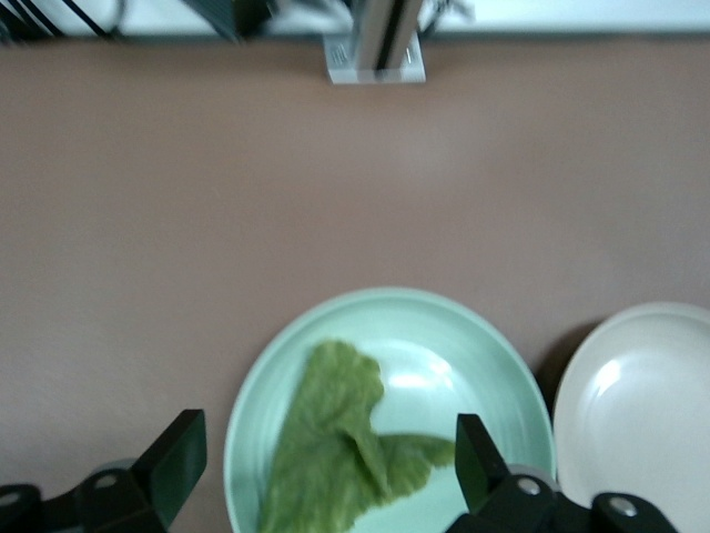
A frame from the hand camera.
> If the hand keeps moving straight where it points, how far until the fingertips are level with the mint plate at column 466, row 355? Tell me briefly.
About 0.115 meters along the axis.
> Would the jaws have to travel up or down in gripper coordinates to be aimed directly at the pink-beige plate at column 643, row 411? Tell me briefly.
It's down in the gripper's frame.
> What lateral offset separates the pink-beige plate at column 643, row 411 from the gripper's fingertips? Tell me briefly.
About 0.208 meters right, I think.
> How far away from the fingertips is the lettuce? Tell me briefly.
I estimate 0.100 meters.
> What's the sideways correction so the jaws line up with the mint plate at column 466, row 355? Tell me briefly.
Should be 0.080 meters right.
